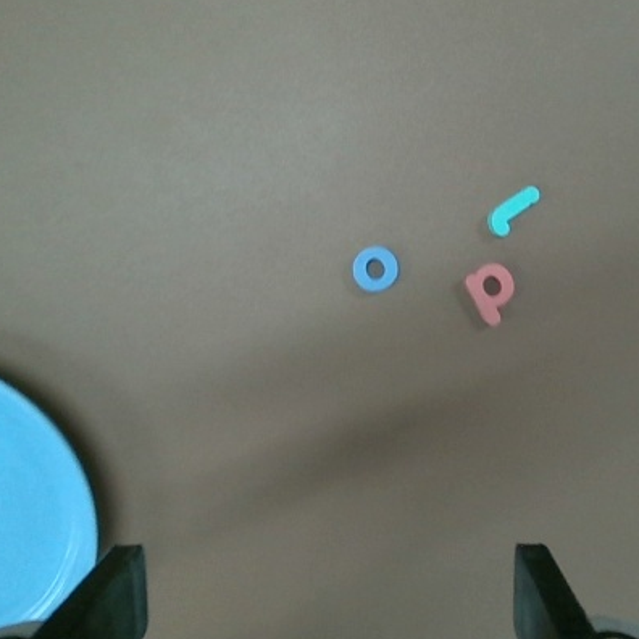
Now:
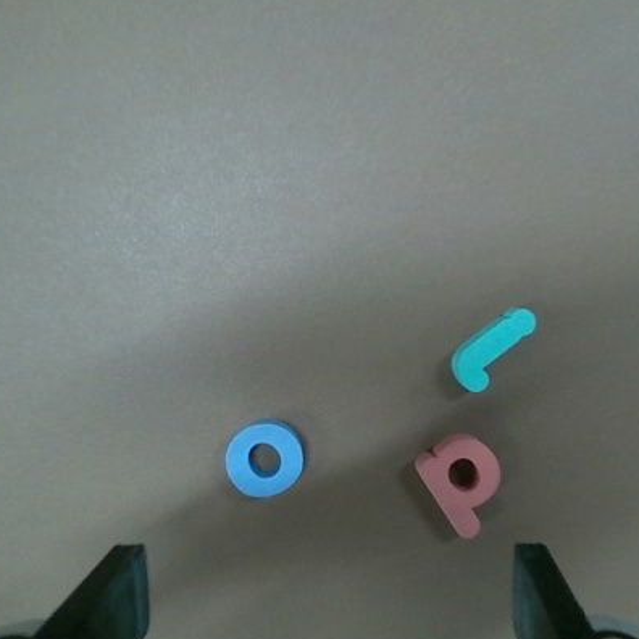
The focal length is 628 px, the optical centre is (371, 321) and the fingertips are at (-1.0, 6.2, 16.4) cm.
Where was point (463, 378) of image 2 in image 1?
[494, 227]
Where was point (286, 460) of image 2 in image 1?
[387, 269]
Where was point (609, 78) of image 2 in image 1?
[592, 47]
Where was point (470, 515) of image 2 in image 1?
[495, 311]
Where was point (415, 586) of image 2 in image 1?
[460, 356]
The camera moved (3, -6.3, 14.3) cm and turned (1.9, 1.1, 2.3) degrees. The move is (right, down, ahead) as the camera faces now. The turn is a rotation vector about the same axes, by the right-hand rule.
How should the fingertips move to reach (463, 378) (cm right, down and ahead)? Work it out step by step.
In image 1: (494, 227)
Lens distortion: small
With the camera's turn undone = (494, 227) rotated by (-1.9, -1.1, -2.3) degrees = (478, 244)
Disparity in y = 244 - 378 = -134 px
Pixels from centre = 244 - 321 = -77 px
Depth = (focal length * move down - pixels from centre * move ahead) / disparity = (628 * (-6.3) - (-77) * 14.3) / (-134) = (-3956.4 - (-1101.1)) / (-134) = -2855.3 / (-134) = 21.3 cm
Right of the camera = (x - centre x) * depth / focal length = (463 - 371) * 21.3 / 628 = 3.1 cm
Down from the camera = (y - centre y) * depth / focal length = (378 - 321) * 21.3 / 628 = 1.9 cm
Offset = (right, down, depth) - fingertips = (3.1, 1.9, 21.3) - (-1.0, 6.2, 16.4) = (4.1, -4.3, 4.9) cm
Would the fingertips close on that exact spot? no
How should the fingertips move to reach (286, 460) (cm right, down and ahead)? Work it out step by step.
In image 1: (387, 269)
Lens distortion: small
With the camera's turn undone = (387, 269) rotated by (-1.9, -1.1, -2.3) degrees = (373, 290)
Disparity in y = 290 - 460 = -170 px
Pixels from centre = 290 - 321 = -31 px
Depth = (focal length * move down - pixels from centre * move ahead) / disparity = (628 * (-6.3) - (-31) * 14.3) / (-170) = (-3956.4 - (-443.3)) / (-170) = -3513.1 / (-170) = 20.7 cm
Right of the camera = (x - centre x) * depth / focal length = (286 - 371) * 20.7 / 628 = -2.8 cm
Down from the camera = (y - centre y) * depth / focal length = (460 - 321) * 20.7 / 628 = 4.6 cm
Offset = (right, down, depth) - fingertips = (-2.8, 4.6, 20.7) - (-1.0, 6.2, 16.4) = (-1.8, -1.6, 4.3) cm
Would the fingertips close on that exact spot? no
